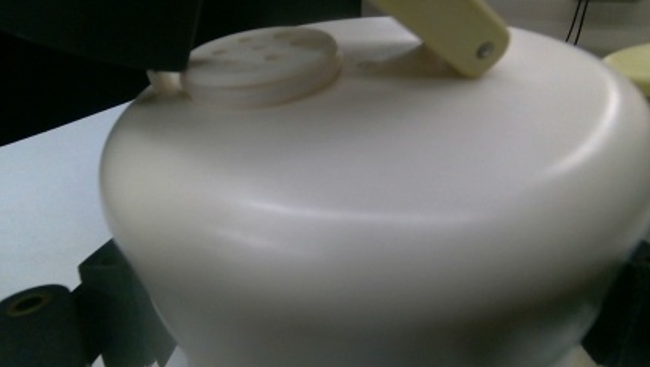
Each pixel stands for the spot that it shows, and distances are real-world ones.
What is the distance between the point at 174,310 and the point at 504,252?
56 mm

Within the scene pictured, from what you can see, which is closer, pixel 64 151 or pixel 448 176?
pixel 448 176

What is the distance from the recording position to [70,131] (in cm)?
33.1

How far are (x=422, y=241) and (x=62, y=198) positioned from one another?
27.5cm

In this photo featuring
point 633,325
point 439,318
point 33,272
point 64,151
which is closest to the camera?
point 439,318

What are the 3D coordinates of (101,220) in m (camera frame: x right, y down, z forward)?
(-0.142, 0.023, 0.214)

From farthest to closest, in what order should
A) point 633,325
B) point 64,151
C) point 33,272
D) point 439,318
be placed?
point 64,151
point 33,272
point 633,325
point 439,318

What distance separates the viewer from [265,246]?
0.049 metres

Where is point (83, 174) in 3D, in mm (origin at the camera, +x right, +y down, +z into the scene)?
(-187, -7, 260)

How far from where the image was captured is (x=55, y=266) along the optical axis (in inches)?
7.27

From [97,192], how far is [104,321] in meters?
0.198

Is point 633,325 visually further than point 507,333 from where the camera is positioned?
Yes

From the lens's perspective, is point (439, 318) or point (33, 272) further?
point (33, 272)

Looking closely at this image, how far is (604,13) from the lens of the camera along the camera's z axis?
1002 millimetres

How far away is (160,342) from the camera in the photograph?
0.084m

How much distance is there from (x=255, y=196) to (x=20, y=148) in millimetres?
373

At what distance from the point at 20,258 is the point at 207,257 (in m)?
0.213

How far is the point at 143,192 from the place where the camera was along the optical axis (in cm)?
5.9

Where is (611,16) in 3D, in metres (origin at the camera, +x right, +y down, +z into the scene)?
(0.855, -0.498, 0.998)

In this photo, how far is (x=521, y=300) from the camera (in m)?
0.048

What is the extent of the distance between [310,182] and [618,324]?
7.6cm

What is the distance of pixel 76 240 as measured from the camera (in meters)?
0.201

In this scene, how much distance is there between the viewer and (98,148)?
295mm
